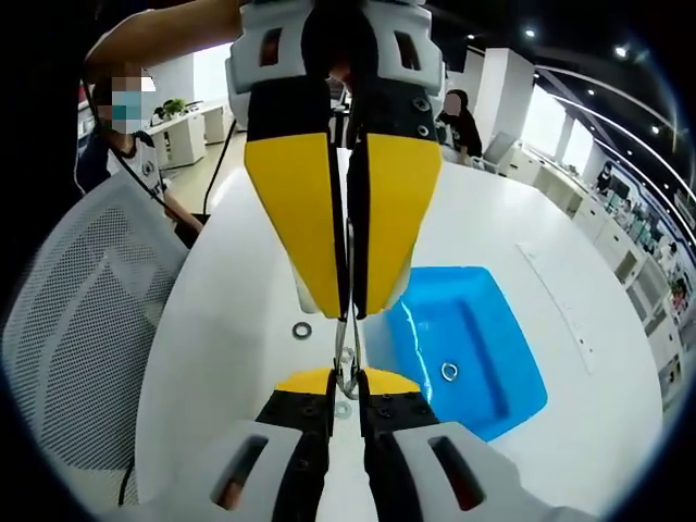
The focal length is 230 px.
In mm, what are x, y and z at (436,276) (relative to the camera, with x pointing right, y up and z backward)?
(88, -11, -222)

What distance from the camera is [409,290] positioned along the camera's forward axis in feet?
0.752

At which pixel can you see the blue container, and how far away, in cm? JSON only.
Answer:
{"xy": [484, 327], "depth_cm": 21.8}

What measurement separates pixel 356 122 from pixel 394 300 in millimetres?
51

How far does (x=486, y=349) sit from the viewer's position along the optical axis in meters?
0.207

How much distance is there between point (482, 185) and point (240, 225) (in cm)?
65.4

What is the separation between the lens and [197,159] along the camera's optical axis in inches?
97.24

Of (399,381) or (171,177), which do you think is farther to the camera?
(171,177)

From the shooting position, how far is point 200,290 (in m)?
0.228

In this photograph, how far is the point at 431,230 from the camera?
1.190ft

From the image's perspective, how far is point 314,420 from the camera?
0.208 feet

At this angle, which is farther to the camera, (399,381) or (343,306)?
(399,381)

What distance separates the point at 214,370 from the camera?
16.8 centimetres

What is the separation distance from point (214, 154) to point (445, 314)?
3624 mm

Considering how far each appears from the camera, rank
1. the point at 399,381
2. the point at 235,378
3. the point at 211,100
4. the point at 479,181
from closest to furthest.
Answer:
the point at 399,381
the point at 235,378
the point at 479,181
the point at 211,100

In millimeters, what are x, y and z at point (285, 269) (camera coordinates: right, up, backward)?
(-78, -4, -268)

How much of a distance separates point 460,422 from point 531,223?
556 millimetres

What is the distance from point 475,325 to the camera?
0.753 ft
